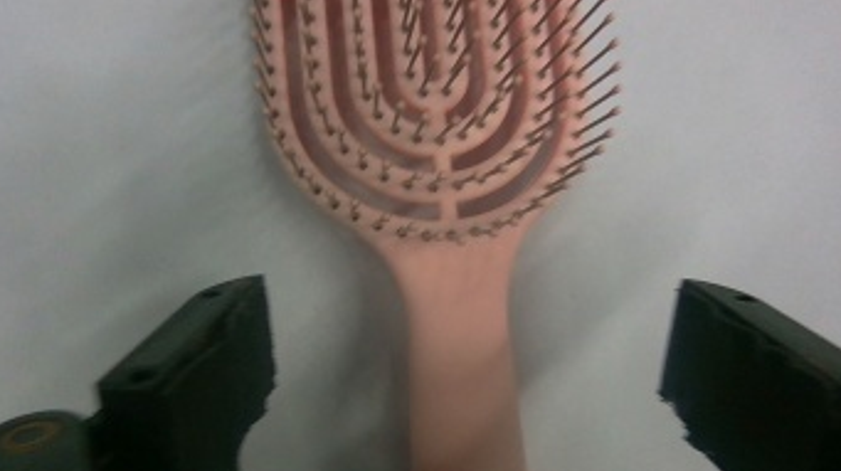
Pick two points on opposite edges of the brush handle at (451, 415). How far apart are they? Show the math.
Actual size ~ 2.2 cm
Opposite edges: (410, 419), (518, 411)
Size in pixels = sqrt((518 - 410)**2 + (419 - 411)**2) = 108 px
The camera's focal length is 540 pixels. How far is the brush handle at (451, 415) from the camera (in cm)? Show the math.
Distance = focal length * actual size / size in pixels = 540 * 2.2 / 108 = 11.0 cm
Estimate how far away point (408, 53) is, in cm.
10.9
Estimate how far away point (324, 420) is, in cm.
12.6
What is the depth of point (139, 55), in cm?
11.8
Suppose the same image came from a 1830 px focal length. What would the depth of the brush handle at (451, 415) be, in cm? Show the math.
Distance = focal length * actual size / size in pixels = 1830 * 2.2 / 108 = 37.3 cm
